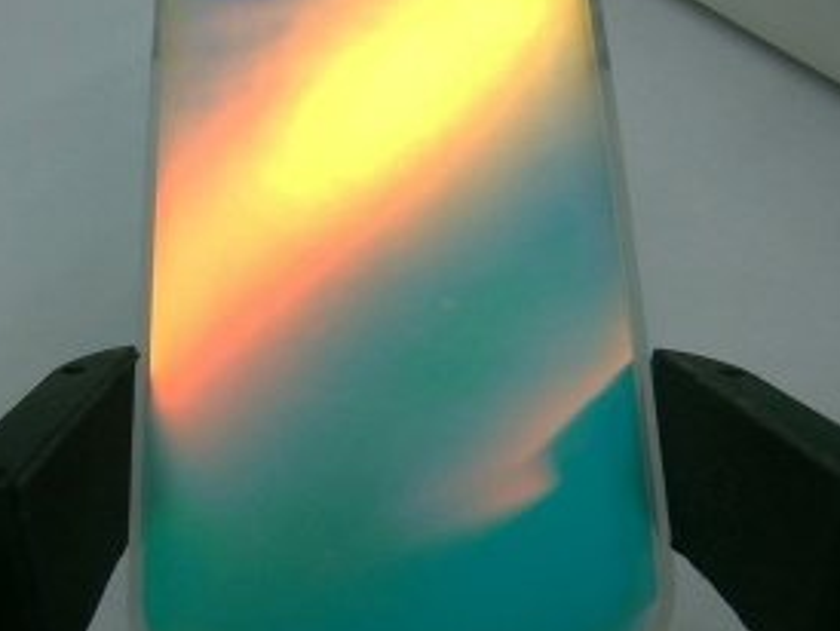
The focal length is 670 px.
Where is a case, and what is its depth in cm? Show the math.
Position in the image: (393, 326)
Opposite edges: (151, 324), (639, 324)
Size in pixels = 639 − 151 = 488 px
Physical size ≈ 6.3 cm
Distance = focal length × physical size ÷ size in pixels = 670 × 6.3 ÷ 488 = 8.6 cm
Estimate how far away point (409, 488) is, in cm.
8.1
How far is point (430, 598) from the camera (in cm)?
8.0
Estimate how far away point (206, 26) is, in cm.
9.5
